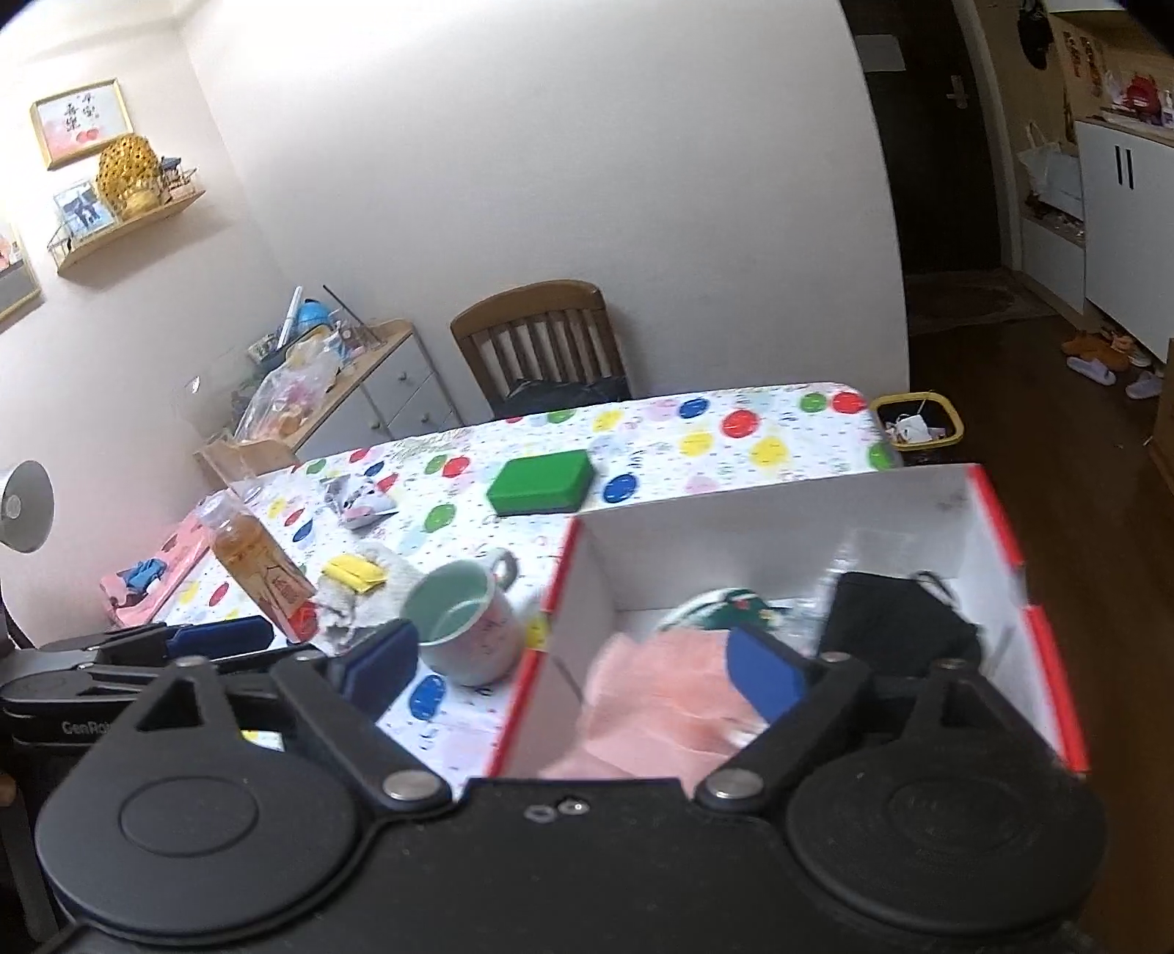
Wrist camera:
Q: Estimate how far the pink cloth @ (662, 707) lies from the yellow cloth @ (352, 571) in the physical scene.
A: 424 millimeters
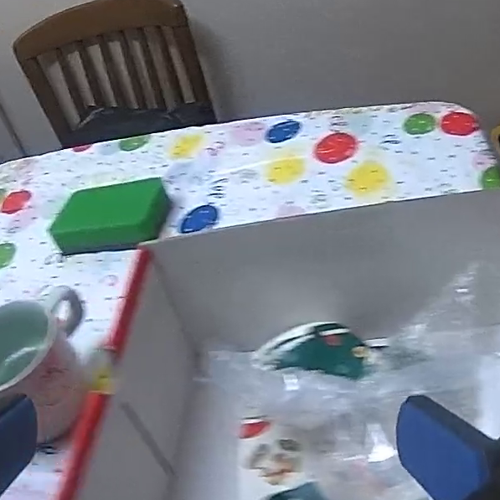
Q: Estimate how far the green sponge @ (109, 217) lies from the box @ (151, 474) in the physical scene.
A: 276 millimeters
